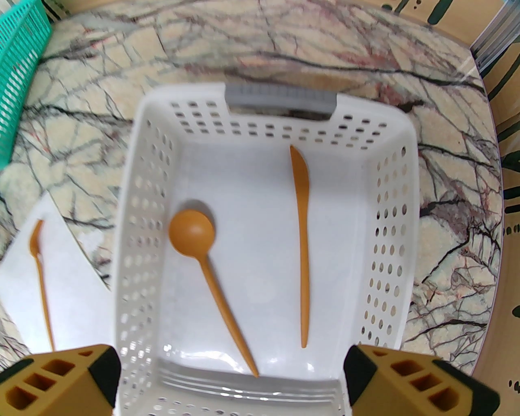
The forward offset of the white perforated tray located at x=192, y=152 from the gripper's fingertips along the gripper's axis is 0.203 metres.
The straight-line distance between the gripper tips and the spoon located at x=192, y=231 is 0.162 metres.
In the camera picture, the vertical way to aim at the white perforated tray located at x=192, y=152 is up.
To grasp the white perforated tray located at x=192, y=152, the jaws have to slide left.
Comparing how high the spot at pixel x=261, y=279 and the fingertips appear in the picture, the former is higher.
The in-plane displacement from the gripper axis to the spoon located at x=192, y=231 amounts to 0.040 metres to the left and 0.044 metres down.
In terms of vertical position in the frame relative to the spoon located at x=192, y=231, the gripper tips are further down.
